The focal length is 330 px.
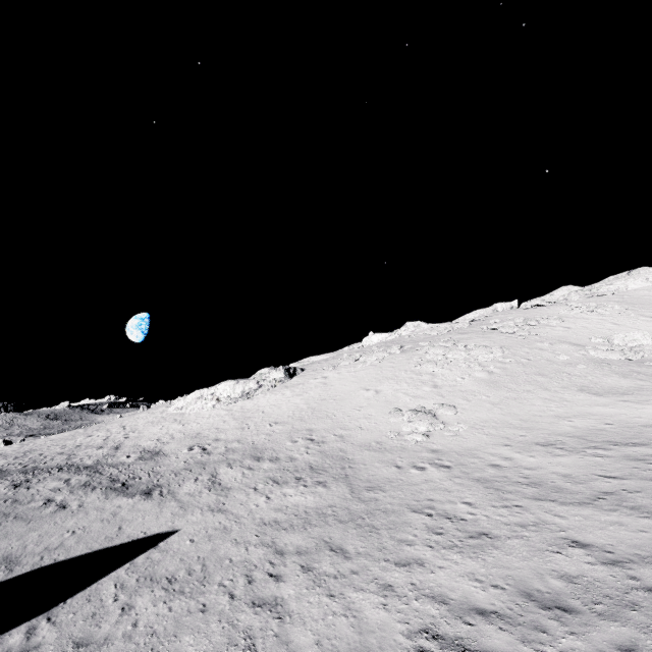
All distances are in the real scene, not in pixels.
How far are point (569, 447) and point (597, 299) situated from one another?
40.1 meters

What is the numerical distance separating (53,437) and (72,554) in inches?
1496

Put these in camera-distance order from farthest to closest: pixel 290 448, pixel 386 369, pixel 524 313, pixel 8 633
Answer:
1. pixel 524 313
2. pixel 386 369
3. pixel 290 448
4. pixel 8 633

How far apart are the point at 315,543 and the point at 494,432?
1201 cm

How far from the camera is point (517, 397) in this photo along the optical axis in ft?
71.0

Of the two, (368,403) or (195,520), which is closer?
(195,520)

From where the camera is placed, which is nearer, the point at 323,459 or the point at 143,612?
the point at 143,612

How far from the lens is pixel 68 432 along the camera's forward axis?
143 ft

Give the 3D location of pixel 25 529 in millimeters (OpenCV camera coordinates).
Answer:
(-12597, 8533, 13688)

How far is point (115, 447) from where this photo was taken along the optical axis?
26688 millimetres

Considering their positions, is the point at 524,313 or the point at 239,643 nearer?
the point at 239,643

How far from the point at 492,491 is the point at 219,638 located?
10.1 m

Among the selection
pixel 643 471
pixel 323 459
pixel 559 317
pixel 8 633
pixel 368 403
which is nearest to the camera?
pixel 8 633

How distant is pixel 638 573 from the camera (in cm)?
762

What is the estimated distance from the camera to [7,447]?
39.2 metres

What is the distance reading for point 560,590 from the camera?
7527 millimetres

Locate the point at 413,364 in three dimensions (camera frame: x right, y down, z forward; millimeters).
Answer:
(8508, 3732, 31844)

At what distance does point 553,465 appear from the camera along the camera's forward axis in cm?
1366

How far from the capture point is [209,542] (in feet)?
38.7

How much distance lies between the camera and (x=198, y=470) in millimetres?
19000

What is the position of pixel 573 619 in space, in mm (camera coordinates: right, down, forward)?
(5103, 6071, 6734)

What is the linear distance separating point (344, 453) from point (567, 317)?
113 ft

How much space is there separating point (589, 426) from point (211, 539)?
18.5 meters
